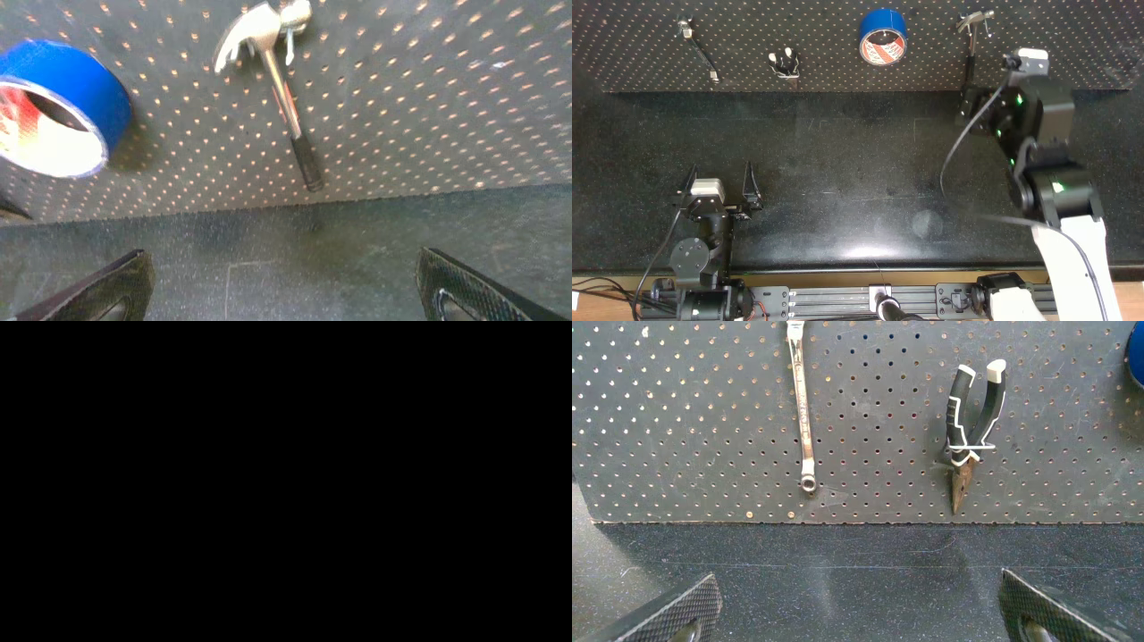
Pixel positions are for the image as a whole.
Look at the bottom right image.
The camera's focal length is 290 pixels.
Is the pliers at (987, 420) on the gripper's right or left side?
Right.

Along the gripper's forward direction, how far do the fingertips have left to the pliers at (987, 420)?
22.2 cm.

